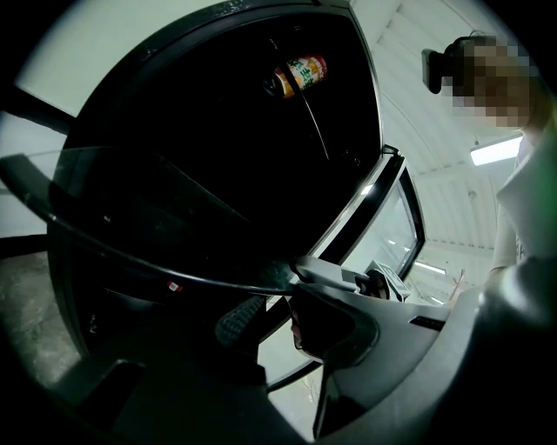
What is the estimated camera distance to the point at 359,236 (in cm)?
23.1

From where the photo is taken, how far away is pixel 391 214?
0.311 meters

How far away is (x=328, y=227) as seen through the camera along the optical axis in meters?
0.268

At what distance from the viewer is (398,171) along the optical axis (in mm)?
230

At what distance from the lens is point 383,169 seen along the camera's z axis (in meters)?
0.258

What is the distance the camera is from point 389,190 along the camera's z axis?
0.748 ft
